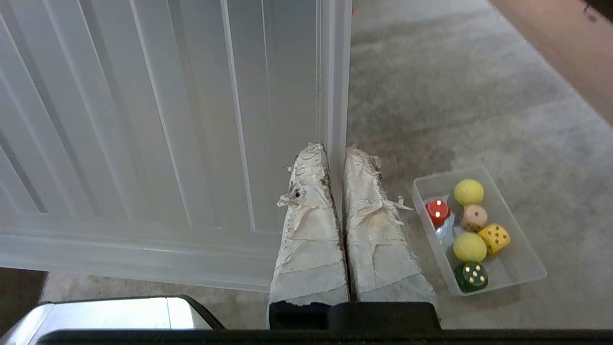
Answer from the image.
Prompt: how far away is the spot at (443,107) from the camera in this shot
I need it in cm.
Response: 91.9

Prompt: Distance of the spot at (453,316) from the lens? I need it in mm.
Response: 636

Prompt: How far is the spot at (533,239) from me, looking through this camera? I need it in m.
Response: 0.702

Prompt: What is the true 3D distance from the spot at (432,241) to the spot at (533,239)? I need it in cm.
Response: 23.7

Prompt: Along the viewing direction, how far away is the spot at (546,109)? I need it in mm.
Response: 886

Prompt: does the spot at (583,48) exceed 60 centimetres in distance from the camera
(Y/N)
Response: Y

